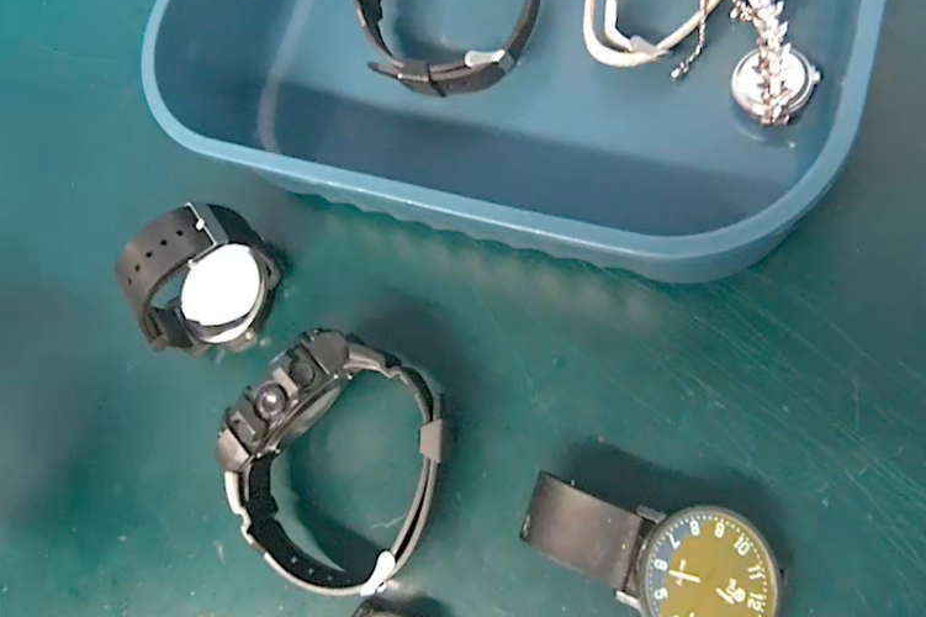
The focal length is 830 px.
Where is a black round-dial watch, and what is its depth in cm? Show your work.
Pixel: (692, 567)
Opposite edges: (552, 559), (778, 604)
Size in pixels = sqrt((778 - 552)^2 + (604 - 559)^2) = 230 px
True size ≈ 6.4 cm
Distance from the camera = focal length * true size / size in pixels = 830 * 6.4 / 230 = 23.1 cm
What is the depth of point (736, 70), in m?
0.29
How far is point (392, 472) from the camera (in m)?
0.29
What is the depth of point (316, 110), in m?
0.35
